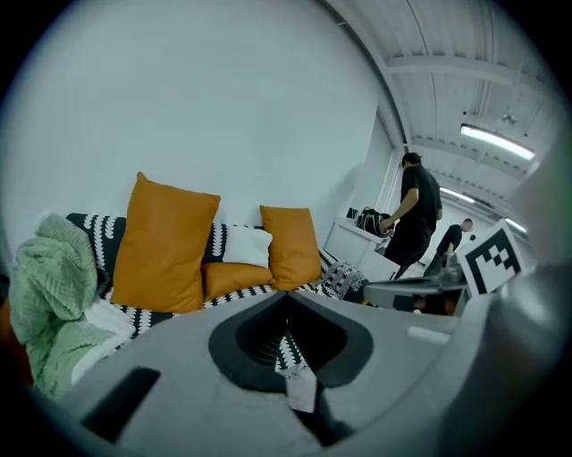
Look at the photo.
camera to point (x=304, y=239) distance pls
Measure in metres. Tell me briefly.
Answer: Close to 0.85 m.
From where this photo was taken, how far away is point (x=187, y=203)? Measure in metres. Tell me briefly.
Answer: Roughly 0.45 m from the viewpoint.
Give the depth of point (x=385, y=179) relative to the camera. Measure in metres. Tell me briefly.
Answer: Point (x=385, y=179) sits about 2.48 m away.
